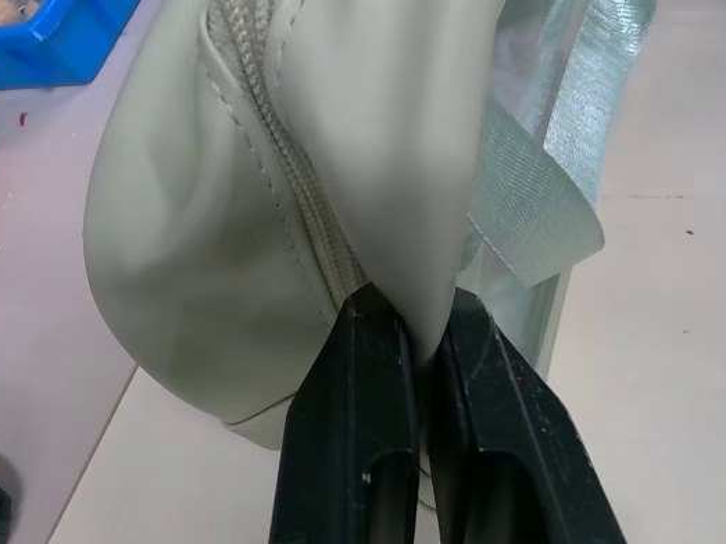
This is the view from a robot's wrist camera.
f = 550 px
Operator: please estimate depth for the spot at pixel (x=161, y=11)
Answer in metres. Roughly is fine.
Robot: Maybe 0.10 m.
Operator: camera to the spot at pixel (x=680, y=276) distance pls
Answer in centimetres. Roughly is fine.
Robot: That's 21 cm.
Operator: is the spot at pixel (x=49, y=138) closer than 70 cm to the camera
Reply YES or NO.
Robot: YES
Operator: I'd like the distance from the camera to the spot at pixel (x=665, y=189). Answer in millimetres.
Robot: 231 mm, roughly.
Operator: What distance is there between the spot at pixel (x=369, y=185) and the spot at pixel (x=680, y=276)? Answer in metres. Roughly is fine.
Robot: Best guess: 0.19 m.
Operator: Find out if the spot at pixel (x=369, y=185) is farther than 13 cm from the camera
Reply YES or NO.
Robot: NO
